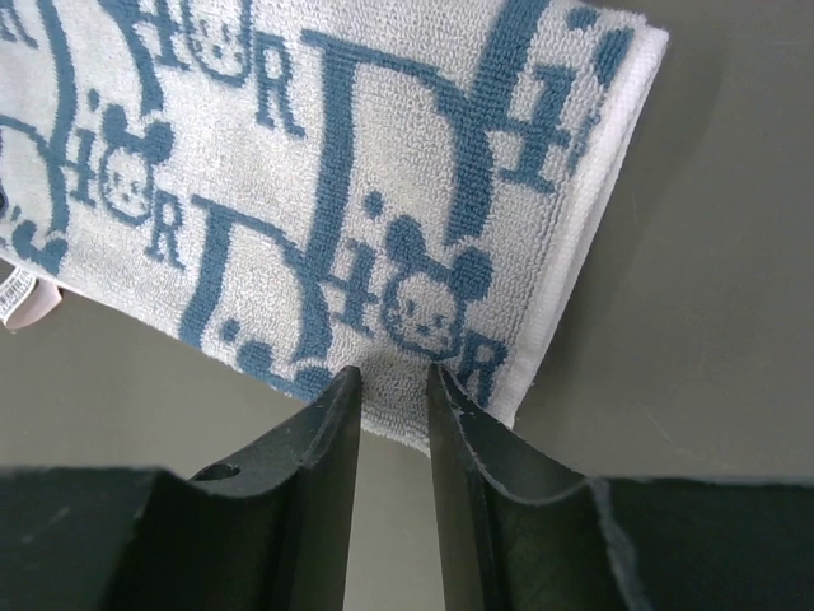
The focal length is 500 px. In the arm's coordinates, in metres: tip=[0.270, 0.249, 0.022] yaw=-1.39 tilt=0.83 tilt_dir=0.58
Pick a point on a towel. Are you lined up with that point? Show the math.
Towel: pixel (312, 187)
Going straight down, the gripper lands at: (394, 377)
Offset right in the image ≈ -0.022 m
Offset up in the image ≈ 0.055 m
Image right, in the arm's axes = (cos(yaw), sin(yaw)) = (cos(-1.39), sin(-1.39)) = (0.180, -0.984)
Image up, in the arm's axes = (-sin(yaw), cos(yaw)) = (0.984, 0.180)
Move = offset right × image right + offset up × image up = -0.022 × (0.180, -0.984) + 0.055 × (0.984, 0.180) = (0.050, 0.032) m
Target = tip + move = (0.270, 0.249) + (0.050, 0.032) = (0.320, 0.281) m
Length of the move = √(0.050² + 0.032²) = 0.059 m
Lined up (within 0.02 m)? 0.059 ≥ 0.02, so no
